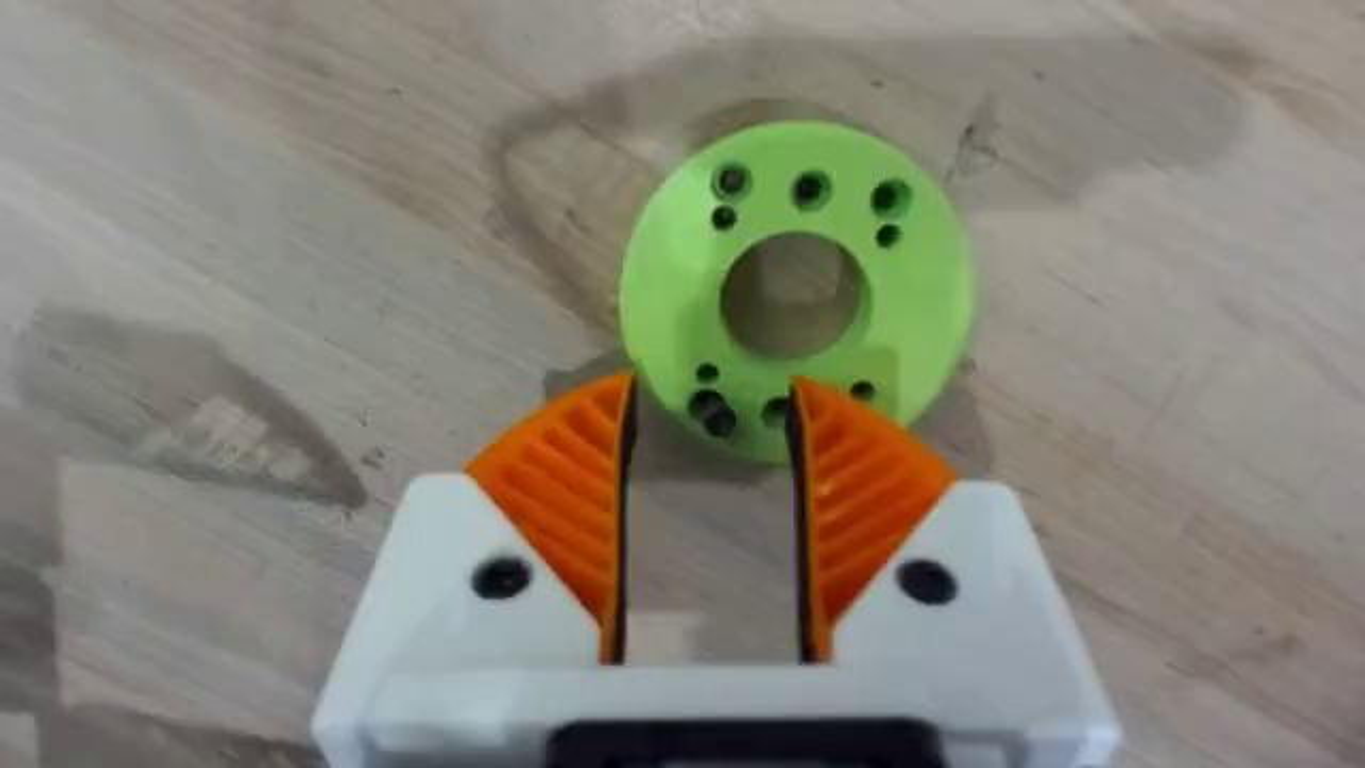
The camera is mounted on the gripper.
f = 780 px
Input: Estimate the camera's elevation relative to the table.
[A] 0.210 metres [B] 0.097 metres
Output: A
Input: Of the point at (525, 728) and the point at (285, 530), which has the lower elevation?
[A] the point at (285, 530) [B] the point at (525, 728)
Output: A
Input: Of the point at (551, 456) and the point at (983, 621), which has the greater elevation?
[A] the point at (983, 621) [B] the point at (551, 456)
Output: A
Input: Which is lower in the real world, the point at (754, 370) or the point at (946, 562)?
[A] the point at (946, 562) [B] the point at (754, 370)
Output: B
